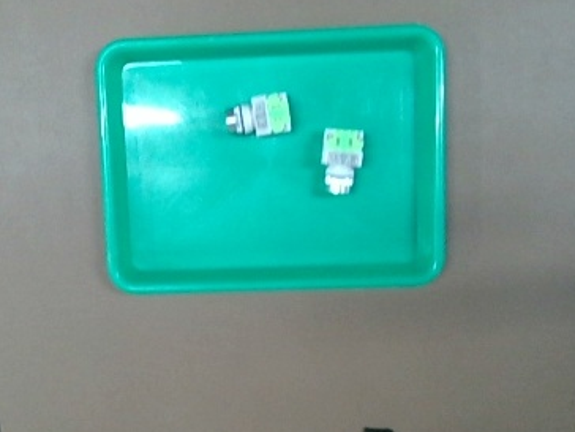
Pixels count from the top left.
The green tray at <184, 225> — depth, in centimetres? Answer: 62.8 cm
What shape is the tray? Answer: The tray is a rectangle with rounded corners.
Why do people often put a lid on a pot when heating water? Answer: A lid keeps heat in, so the water boils faster.
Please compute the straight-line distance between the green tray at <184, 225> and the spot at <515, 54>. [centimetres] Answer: 37.1 cm
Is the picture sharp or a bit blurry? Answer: A bit blurry
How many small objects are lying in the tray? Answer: Two objects
